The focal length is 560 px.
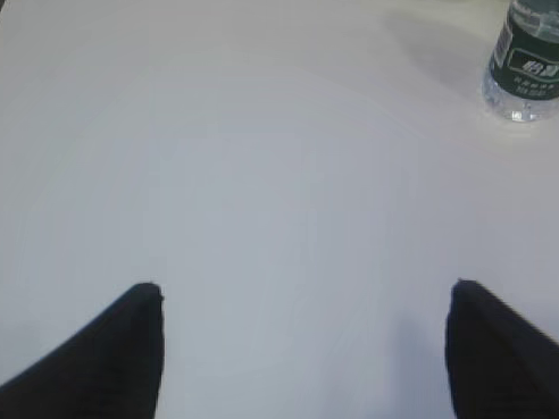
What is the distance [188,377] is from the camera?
327 mm

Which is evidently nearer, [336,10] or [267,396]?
[267,396]

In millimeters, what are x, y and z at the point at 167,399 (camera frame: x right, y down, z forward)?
(-62, 105, 322)

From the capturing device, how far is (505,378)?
91 mm

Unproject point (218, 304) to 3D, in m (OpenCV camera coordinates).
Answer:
(-0.037, 0.058, 0.348)

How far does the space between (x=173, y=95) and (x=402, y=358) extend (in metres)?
0.258

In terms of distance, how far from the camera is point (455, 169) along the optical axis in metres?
0.390

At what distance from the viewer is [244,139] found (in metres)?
0.412

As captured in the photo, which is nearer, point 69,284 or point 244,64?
point 69,284

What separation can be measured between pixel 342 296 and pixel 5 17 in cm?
38.5

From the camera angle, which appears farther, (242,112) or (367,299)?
(242,112)

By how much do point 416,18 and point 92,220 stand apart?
31.0 centimetres

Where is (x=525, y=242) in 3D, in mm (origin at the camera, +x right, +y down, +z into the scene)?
(158, 21, 359)

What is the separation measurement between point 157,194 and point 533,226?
0.253 meters

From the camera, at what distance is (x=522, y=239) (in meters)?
0.360

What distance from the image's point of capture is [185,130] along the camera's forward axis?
1.376 feet

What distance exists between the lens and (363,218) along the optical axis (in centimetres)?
37.3

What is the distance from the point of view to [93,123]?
16.79 inches

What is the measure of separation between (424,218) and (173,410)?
0.194m

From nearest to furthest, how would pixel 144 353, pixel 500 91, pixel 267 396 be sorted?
pixel 144 353 → pixel 267 396 → pixel 500 91

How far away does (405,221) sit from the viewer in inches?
14.58

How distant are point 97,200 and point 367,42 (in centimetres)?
24.9

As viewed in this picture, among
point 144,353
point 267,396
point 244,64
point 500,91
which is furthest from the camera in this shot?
point 244,64
